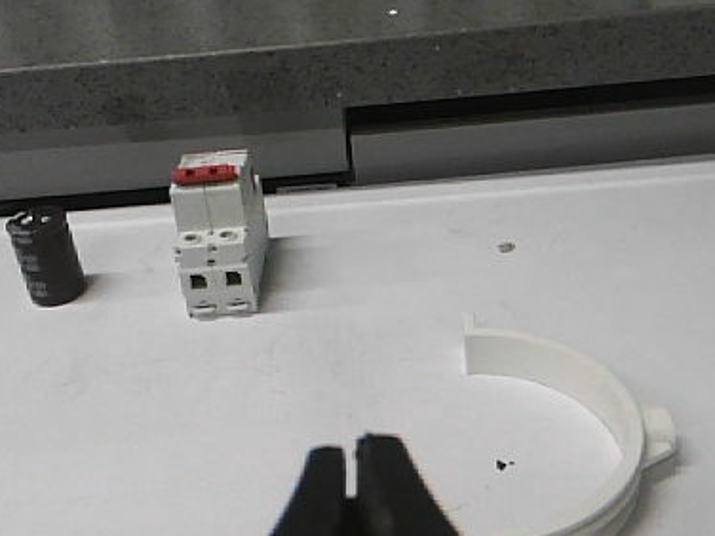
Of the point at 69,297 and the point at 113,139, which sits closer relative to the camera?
the point at 69,297

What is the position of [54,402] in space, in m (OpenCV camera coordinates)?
(-0.138, 0.061, 0.427)

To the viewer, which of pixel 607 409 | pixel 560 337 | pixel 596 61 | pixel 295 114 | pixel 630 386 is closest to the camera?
pixel 607 409

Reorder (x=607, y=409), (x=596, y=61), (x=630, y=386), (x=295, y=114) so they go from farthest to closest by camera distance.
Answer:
(x=295, y=114) → (x=596, y=61) → (x=630, y=386) → (x=607, y=409)

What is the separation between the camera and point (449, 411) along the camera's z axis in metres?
0.396

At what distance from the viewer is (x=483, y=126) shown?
0.577 m

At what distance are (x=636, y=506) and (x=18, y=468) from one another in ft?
0.809

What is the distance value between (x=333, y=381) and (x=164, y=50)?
0.798 ft

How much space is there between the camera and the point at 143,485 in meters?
0.375

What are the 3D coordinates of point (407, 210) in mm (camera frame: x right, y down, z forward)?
(30, -34, 554)

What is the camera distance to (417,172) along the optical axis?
59.5 cm

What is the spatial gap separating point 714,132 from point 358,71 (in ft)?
0.730

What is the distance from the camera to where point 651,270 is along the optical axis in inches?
18.62

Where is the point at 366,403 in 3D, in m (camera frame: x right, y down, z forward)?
(0.004, 0.059, 0.406)

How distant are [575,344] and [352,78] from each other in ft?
0.687

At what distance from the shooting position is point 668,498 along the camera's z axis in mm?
343

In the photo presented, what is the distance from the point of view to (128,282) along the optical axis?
1.684 feet

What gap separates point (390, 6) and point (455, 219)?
0.478 ft

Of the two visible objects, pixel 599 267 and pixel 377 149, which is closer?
pixel 599 267

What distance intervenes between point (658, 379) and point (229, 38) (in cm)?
31.5

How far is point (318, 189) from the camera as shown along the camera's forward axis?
0.594 m

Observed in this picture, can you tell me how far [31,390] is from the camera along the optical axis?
436 mm

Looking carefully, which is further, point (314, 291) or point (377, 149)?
point (377, 149)
